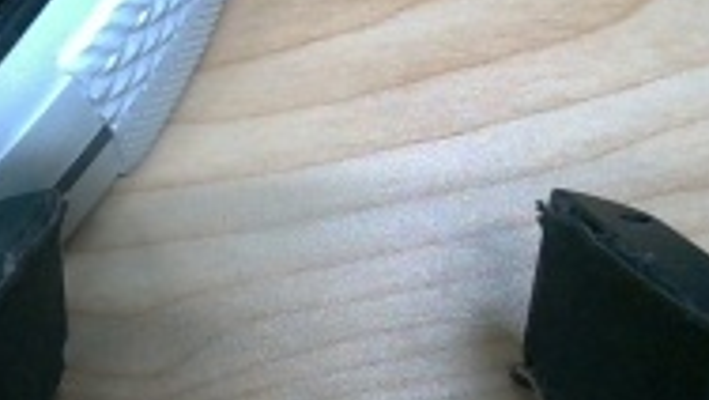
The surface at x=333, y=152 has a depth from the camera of 4.9 inches.
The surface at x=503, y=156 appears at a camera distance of 5.0 inches.
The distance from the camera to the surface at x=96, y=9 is 3.7 inches.
